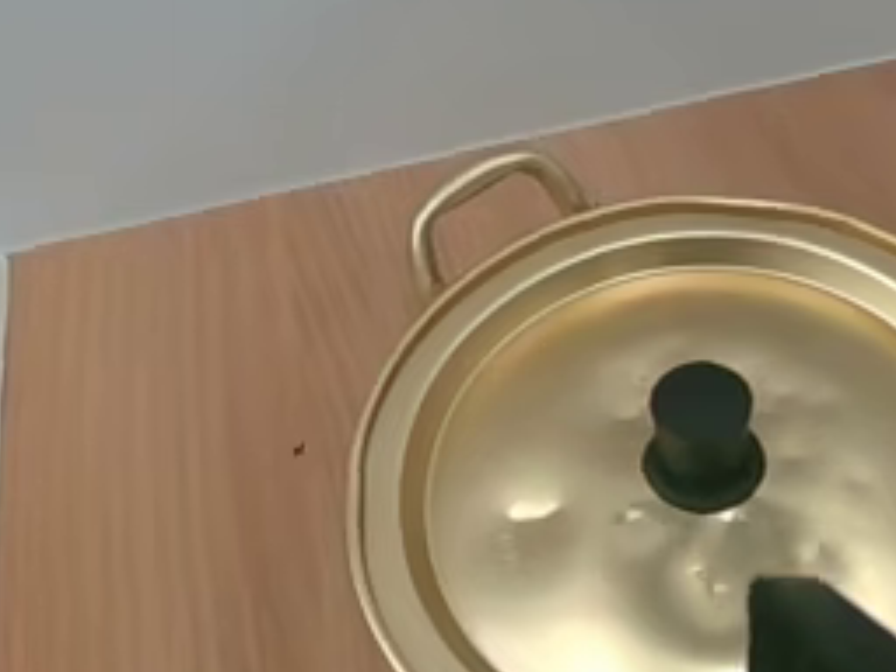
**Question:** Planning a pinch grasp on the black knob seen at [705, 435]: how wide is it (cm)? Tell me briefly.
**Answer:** 2.4 cm wide.

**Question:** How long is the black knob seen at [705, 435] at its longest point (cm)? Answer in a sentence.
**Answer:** It's about 3.4 cm long.

